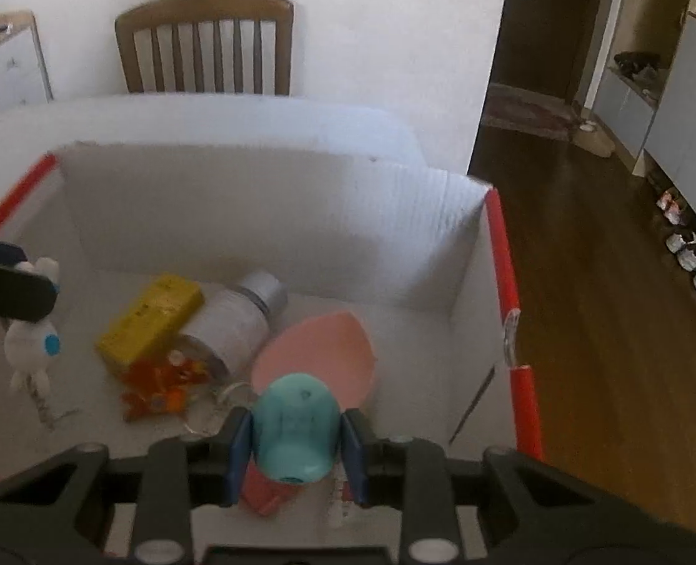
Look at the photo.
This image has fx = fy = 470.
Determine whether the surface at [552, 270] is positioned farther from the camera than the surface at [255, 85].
yes
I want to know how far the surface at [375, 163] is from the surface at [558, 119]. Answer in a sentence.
The distance from the surface at [375, 163] to the surface at [558, 119] is 262.6 centimetres.
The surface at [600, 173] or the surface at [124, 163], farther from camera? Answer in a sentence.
Seen from the camera, of the surface at [600, 173] and the surface at [124, 163] the further one is the surface at [600, 173].
